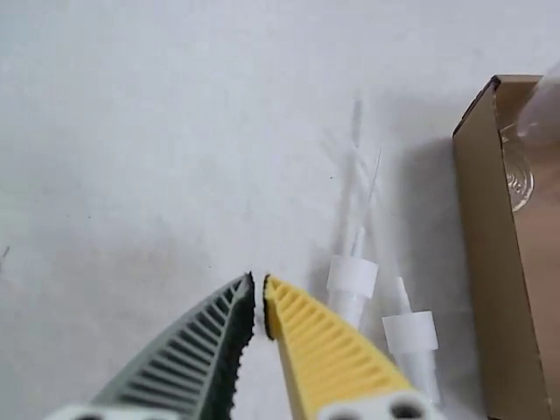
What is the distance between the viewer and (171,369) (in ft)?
0.285

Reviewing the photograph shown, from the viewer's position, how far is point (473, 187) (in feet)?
0.637

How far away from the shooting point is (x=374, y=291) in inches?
7.66

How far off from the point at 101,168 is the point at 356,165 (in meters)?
0.140

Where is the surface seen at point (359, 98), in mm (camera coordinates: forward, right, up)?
(231, 46, 66)

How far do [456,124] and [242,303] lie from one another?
173 millimetres

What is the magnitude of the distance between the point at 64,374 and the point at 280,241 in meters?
0.118

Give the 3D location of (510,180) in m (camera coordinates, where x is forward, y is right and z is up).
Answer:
(0.211, 0.122, 0.016)

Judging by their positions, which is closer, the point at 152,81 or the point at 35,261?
the point at 35,261

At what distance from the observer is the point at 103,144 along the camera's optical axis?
0.221 m

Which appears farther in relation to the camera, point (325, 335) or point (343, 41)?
point (343, 41)

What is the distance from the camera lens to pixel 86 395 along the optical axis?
17.9 cm

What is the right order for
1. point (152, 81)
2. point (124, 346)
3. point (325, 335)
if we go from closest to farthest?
point (325, 335) → point (124, 346) → point (152, 81)

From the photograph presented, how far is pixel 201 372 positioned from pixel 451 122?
200 mm

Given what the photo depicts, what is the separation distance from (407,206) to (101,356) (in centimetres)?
16.8

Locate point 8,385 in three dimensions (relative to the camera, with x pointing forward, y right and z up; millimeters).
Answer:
(180, -125, -80)

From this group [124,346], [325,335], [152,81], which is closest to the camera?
[325,335]

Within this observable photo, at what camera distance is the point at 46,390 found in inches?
7.07

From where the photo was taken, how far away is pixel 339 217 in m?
0.207

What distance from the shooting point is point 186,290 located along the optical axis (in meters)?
0.195

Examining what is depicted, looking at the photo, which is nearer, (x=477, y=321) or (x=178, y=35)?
(x=477, y=321)

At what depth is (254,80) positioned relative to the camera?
23.5 cm

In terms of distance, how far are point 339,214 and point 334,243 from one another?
0.053ft
